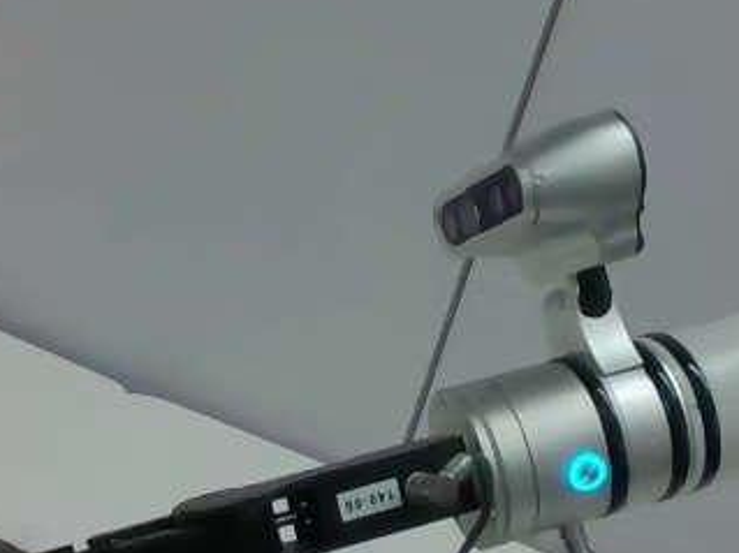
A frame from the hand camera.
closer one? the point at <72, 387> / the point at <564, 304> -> The point at <564, 304>
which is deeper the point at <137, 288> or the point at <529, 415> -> The point at <137, 288>
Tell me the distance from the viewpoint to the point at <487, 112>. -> Roughly 0.874 metres
